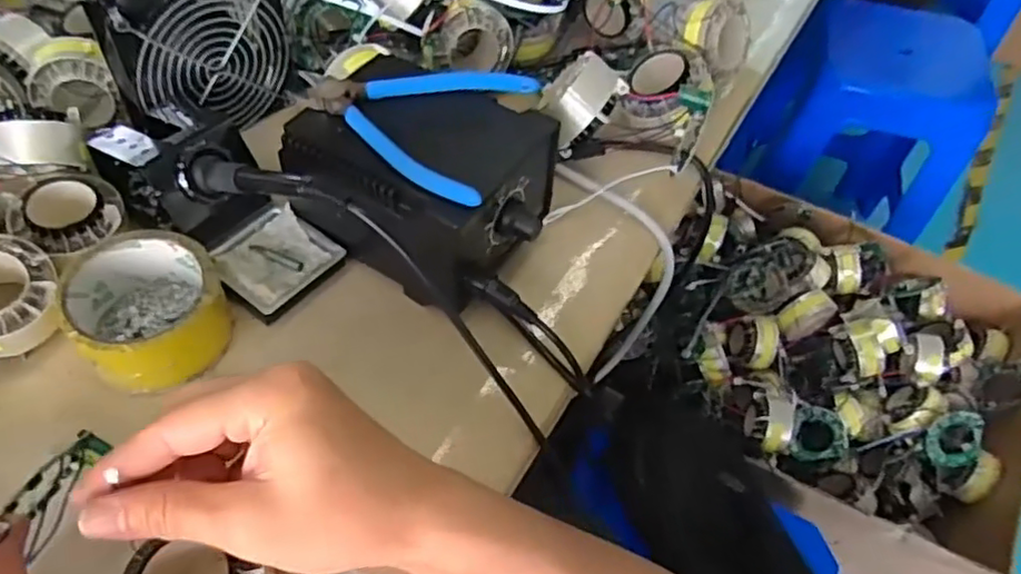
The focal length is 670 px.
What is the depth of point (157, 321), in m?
0.375
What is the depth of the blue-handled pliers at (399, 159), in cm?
40.2
